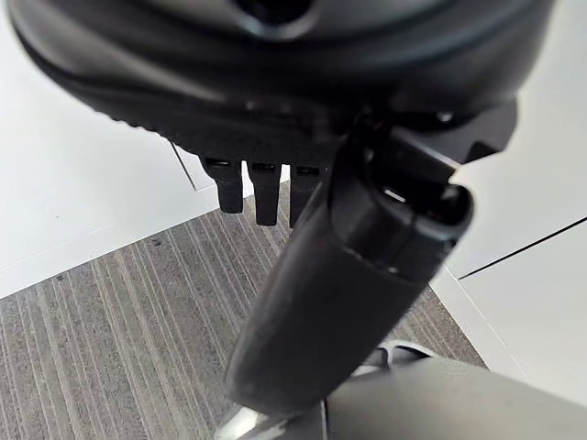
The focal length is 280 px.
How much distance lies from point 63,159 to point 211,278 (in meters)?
0.358

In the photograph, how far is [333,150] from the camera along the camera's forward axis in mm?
67

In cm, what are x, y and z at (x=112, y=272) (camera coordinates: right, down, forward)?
(-44.4, 9.6, 64.0)

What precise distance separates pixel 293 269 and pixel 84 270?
30.19 inches

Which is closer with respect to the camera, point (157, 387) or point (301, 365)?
point (301, 365)

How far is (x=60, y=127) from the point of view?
37.8cm

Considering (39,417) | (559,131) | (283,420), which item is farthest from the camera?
(39,417)

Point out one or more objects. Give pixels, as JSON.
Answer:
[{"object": "floor", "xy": [109, 312]}]

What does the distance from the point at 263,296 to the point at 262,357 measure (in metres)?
0.016

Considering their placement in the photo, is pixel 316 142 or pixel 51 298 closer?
pixel 316 142

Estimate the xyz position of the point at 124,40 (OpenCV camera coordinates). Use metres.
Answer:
(-0.030, -0.032, 0.046)

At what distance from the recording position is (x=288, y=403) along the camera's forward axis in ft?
0.261

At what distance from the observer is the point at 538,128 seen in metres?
0.319

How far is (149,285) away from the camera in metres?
0.638

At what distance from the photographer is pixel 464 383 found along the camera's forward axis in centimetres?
9.3

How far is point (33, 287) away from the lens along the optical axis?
607mm

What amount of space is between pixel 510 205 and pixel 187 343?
25.47 inches

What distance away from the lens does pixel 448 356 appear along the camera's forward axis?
2.098ft
